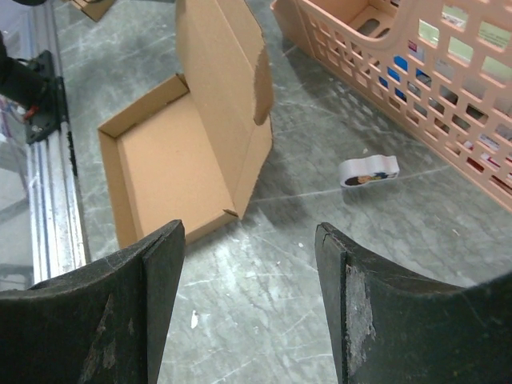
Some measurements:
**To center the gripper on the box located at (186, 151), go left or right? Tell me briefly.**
From what I can see, left.

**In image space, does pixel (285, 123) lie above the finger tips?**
Yes.

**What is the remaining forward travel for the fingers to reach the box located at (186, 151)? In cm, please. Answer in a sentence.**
That'd be 19.9 cm.

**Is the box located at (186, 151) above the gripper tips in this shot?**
Yes.

